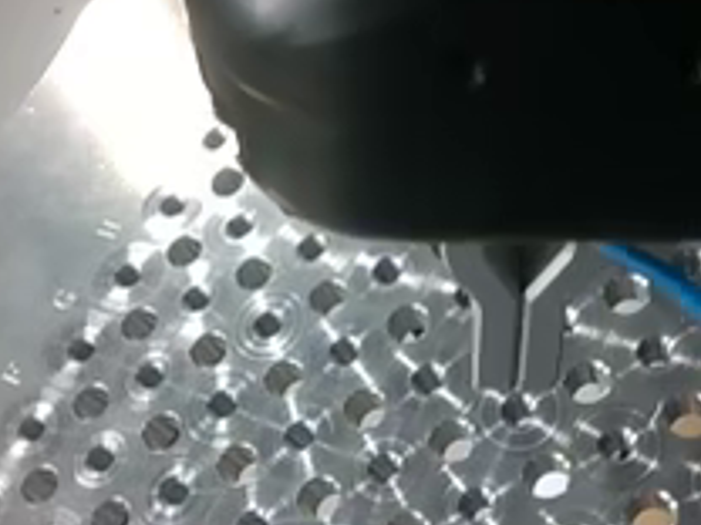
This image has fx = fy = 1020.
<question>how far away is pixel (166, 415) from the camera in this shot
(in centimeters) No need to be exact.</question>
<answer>22</answer>
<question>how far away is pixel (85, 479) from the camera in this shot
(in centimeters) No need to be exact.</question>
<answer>22</answer>
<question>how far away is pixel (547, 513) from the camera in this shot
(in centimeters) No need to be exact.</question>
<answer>18</answer>
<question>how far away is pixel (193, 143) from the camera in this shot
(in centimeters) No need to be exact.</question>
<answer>26</answer>
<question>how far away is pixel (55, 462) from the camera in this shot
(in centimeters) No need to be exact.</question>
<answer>22</answer>
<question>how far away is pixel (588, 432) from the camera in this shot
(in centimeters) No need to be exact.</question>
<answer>19</answer>
